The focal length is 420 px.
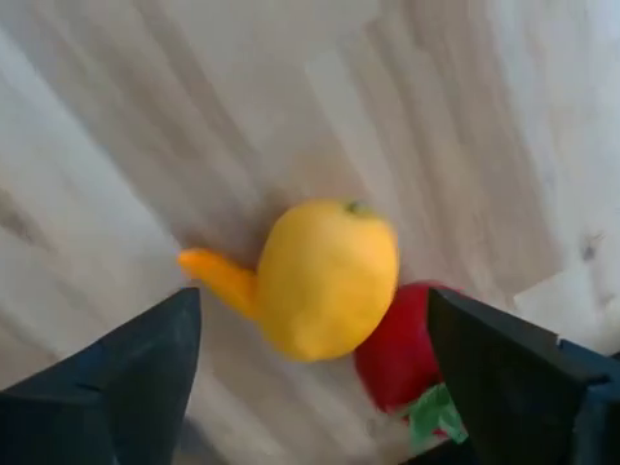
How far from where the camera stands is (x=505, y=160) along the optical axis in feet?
0.68

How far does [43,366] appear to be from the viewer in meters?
0.20

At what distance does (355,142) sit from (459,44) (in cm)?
5.8

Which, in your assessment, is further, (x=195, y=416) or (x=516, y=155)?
(x=195, y=416)

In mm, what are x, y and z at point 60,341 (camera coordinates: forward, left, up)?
(200, 125, -55)

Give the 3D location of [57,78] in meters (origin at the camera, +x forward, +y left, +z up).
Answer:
(0.153, 0.097, 0.059)

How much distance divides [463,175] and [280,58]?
0.337ft

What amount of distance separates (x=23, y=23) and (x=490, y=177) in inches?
8.20

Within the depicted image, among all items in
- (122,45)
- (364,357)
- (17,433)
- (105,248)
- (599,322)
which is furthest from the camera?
(599,322)

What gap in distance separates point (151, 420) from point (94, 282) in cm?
14.1

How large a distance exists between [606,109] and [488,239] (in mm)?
80

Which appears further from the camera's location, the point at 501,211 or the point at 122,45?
the point at 501,211

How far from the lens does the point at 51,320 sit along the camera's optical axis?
0.638 feet

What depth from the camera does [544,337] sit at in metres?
0.08

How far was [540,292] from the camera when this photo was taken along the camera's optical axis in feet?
0.82

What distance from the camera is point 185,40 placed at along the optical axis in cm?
15.7

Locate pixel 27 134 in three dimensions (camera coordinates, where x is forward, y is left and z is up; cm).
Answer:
(15.8, 11.3, 3.9)

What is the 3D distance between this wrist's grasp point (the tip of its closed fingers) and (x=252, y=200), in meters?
0.09

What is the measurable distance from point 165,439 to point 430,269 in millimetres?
175

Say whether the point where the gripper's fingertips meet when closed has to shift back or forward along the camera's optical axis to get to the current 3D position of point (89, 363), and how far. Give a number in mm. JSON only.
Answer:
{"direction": "back", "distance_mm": 47}

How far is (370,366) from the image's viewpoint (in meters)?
0.21

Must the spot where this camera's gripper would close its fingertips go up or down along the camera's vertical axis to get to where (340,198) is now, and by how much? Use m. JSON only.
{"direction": "up", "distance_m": 0.035}

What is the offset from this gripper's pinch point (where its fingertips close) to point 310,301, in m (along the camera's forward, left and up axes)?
(0.049, 0.003, -0.007)

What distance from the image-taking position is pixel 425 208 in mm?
210

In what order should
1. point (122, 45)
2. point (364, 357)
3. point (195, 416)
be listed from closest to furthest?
point (122, 45), point (364, 357), point (195, 416)

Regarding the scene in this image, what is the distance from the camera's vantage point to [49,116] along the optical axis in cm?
15.7

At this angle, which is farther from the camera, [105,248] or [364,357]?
[364,357]
